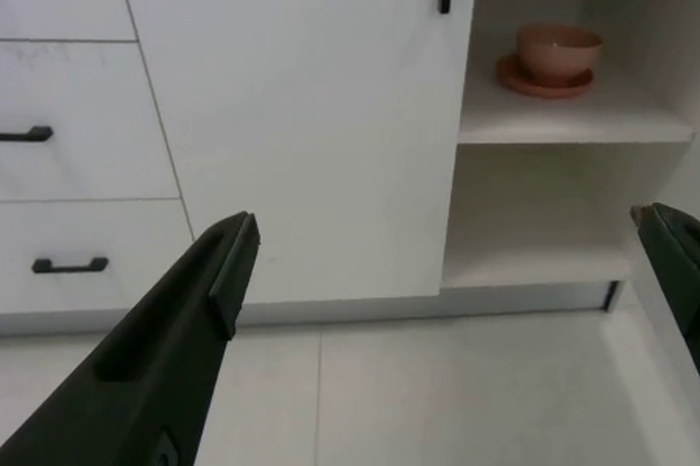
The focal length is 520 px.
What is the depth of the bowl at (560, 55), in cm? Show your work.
Actual span ≈ 12.9 cm
Endpoints: (518, 55), (597, 55)
Span in pixels = 597 - 518 = 79 px
Distance from the camera = focal length · actual span / span in pixels = 520 · 12.9 / 79 = 84.9 cm
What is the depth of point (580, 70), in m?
0.862
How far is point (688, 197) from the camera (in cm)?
81.3
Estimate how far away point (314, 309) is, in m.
0.958
